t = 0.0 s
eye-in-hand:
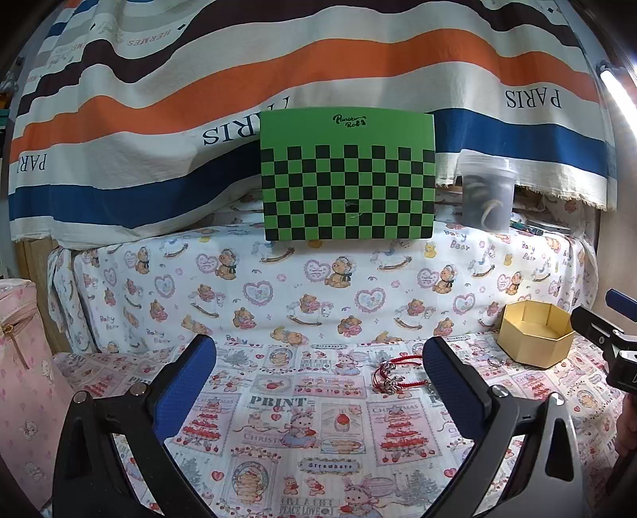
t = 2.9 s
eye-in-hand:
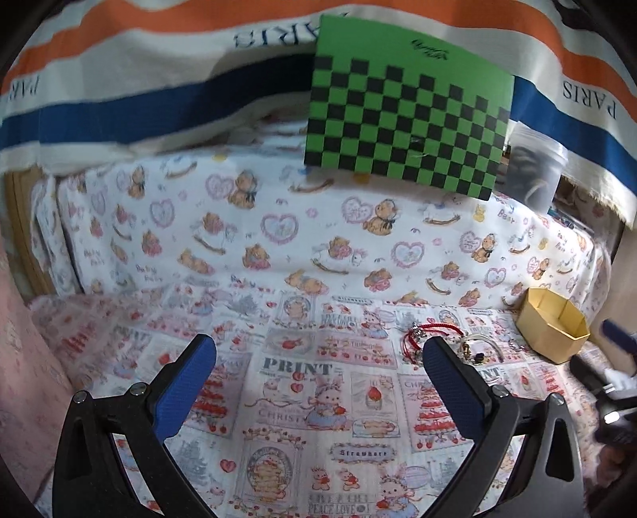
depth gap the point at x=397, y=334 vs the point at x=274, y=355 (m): 0.038
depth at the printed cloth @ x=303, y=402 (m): 0.151
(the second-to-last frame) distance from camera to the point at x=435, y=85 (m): 0.241
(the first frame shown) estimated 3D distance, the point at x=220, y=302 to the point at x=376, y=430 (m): 0.227
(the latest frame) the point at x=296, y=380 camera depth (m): 0.167
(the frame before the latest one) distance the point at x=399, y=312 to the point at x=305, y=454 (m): 0.198
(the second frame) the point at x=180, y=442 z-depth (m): 0.110
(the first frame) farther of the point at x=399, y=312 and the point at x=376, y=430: point at x=399, y=312
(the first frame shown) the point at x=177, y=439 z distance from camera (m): 0.147
